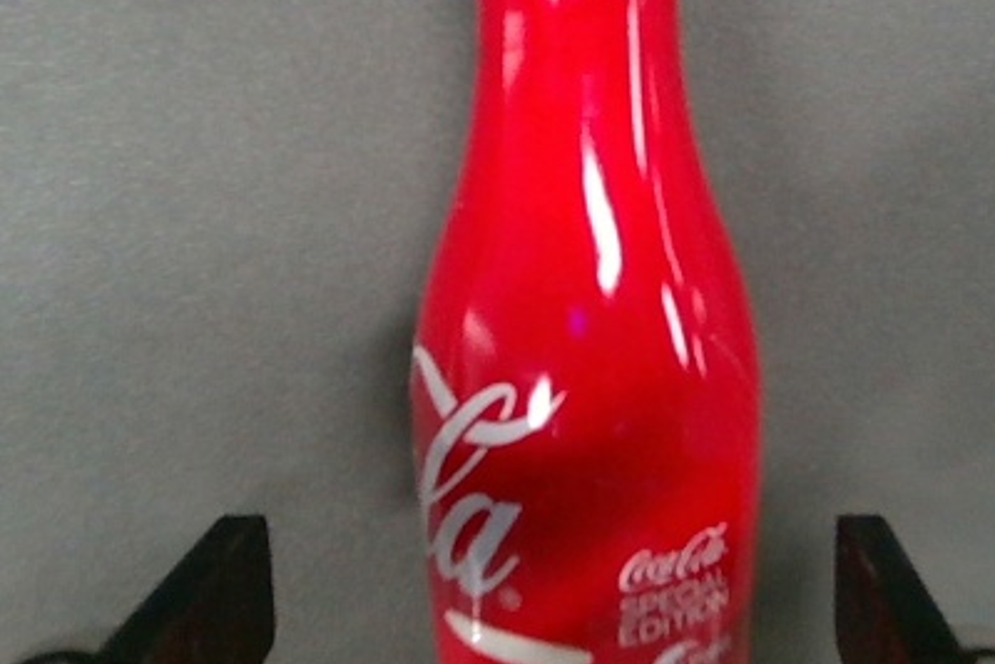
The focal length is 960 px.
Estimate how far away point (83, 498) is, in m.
0.164
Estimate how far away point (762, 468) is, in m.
0.173
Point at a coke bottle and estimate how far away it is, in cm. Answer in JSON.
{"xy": [583, 379], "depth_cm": 12.1}
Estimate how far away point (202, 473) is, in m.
0.165
